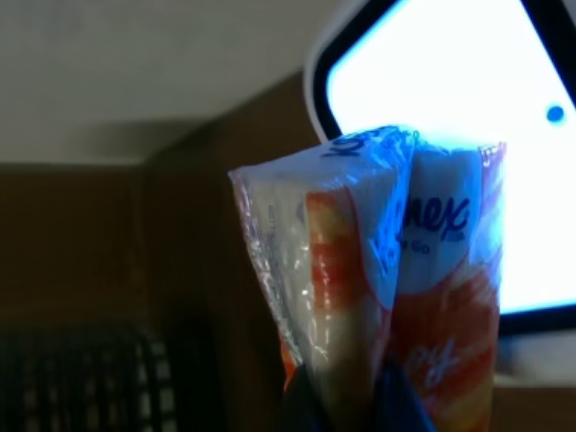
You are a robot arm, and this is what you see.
Seen from the camera, the point at (240, 3) lies at a depth of 24.9 centimetres.
Seen from the camera, of the point at (53, 382) and the point at (426, 314) the further one is the point at (53, 382).
From where the picture was taken, the point at (35, 408) is about 44.2 centimetres away.
Relative to the camera, the point at (253, 423) sits at a depth of 43.2 centimetres.
From the camera's viewpoint, the closer of the point at (297, 370) and the point at (81, 231) is the point at (297, 370).
The estimated distance from the point at (35, 408) to the point at (81, 231) is 37.4 centimetres.
